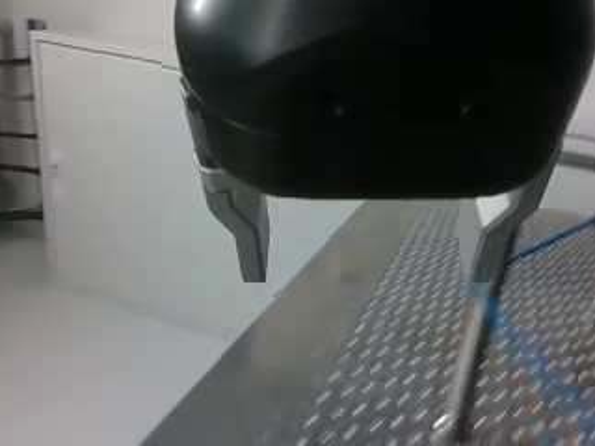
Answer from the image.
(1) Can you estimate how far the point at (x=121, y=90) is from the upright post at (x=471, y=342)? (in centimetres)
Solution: About 130.2 cm.
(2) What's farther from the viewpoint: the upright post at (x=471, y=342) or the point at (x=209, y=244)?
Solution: The point at (x=209, y=244).
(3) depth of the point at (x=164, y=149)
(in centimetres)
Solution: About 141.2 cm.
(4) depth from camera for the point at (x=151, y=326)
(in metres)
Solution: About 1.536 m.
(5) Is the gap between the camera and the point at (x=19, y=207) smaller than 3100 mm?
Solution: Yes.
